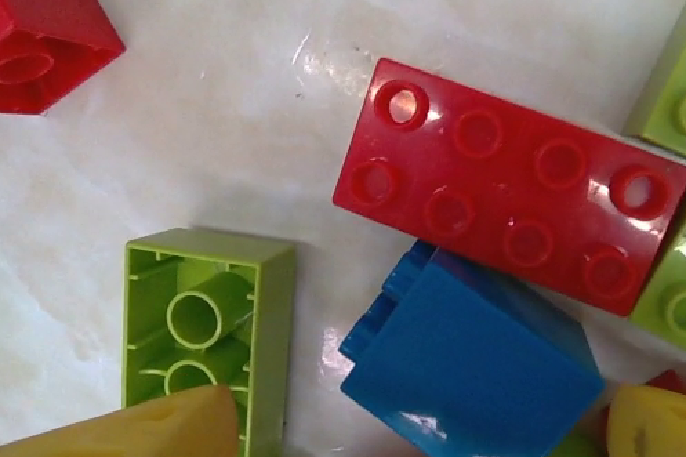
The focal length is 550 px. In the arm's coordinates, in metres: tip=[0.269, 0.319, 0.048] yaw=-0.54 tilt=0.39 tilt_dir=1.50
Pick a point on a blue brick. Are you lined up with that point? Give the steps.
Blue brick: pixel (475, 367)
Going straight down, the gripper lands at: (431, 390)
Gap right in the image ≈ 0.009 m
Gap up in the image ≈ 0.005 m
Image right, in the arm's axes = (cos(yaw), sin(yaw)) = (cos(-0.54), sin(-0.54)) = (0.858, -0.514)
Image up, in the arm's axes = (-sin(yaw), cos(yaw)) = (0.514, 0.858)
Move = gap right * image right + gap up * image up = 0.009 * (0.858, -0.514) + 0.005 * (0.514, 0.858) = (0.010, 0.000) m
New position = tip + move = (0.269, 0.319) + (0.010, 0.000) = (0.279, 0.319) m
Length of the move = sqrt(0.010^2 + 0.000^2) = 0.010 m
Lined up (within 0.02 m)? 0.010 < 0.02, so yes
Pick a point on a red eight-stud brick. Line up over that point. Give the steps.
Red eight-stud brick: pixel (511, 185)
Going straight down, the gripper lands at: (431, 390)
Gap right in the image ≈ 0.014 m
Gap up in the image ≈ 0.037 m
Image right, in the arm's axes = (cos(yaw), sin(yaw)) = (cos(-0.54), sin(-0.54)) = (0.858, -0.514)
Image up, in the arm's axes = (-sin(yaw), cos(yaw)) = (0.514, 0.858)
Move = gap right * image right + gap up * image up = 0.014 * (0.858, -0.514) + 0.037 * (0.514, 0.858) = (0.031, 0.025) m
New position = tip + move = (0.269, 0.319) + (0.031, 0.025) = (0.300, 0.344) m
Length of the move = sqrt(0.031^2 + 0.025^2) = 0.040 m
Lined up before the move (within 0.02 m)? 0.040 >= 0.02, so no
